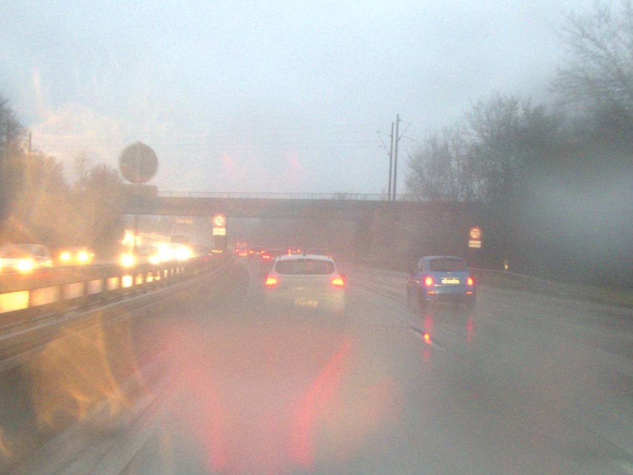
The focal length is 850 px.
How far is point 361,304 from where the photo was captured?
1624 centimetres

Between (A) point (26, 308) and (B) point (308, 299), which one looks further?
(B) point (308, 299)

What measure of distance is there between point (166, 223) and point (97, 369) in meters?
39.9

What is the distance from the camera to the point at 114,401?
27.7ft

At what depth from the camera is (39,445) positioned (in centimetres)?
643

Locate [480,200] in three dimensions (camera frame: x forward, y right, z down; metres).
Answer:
(50.24, 9.68, -2.04)

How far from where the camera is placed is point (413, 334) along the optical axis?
23.5 meters

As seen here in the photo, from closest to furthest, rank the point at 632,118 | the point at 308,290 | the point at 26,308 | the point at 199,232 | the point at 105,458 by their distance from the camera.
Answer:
1. the point at 105,458
2. the point at 26,308
3. the point at 308,290
4. the point at 632,118
5. the point at 199,232

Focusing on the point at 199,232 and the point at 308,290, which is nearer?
the point at 308,290

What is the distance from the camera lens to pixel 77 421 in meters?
7.39

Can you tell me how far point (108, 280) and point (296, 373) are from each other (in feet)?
13.9

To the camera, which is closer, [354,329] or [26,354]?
[26,354]

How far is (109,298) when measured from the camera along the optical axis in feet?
44.9

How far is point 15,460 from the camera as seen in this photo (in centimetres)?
590

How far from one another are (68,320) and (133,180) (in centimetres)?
595

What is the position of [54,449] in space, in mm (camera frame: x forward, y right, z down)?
(6450, -1979, 1525)

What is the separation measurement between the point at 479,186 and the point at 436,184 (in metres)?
2.50

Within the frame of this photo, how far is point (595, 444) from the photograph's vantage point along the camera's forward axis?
23.3 ft

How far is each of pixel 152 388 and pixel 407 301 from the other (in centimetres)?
1471

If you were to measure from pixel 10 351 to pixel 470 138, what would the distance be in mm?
44708

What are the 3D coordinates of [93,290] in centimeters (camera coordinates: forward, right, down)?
(1235, -321, 74)

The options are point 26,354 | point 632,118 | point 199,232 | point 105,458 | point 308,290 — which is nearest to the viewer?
point 105,458

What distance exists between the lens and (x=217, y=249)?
5023cm
